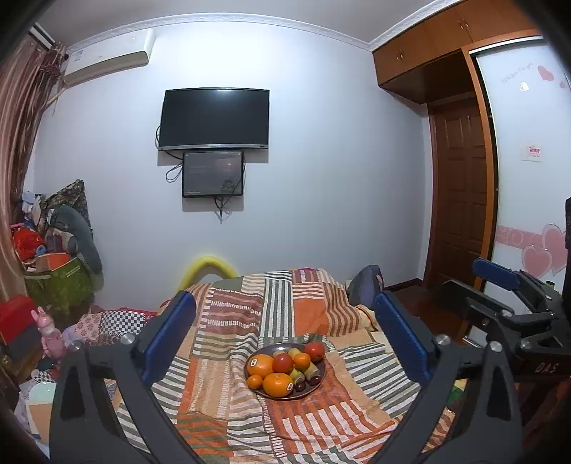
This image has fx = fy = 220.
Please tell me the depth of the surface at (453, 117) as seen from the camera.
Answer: Roughly 148.0 centimetres.
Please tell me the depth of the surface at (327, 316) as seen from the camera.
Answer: Roughly 66.9 centimetres.
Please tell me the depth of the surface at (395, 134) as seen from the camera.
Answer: Roughly 175.5 centimetres.
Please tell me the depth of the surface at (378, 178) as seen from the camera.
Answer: Roughly 175.5 centimetres.
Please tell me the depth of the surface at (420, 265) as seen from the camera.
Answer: Roughly 210.2 centimetres.
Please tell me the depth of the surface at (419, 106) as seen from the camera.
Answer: Roughly 182.1 centimetres.
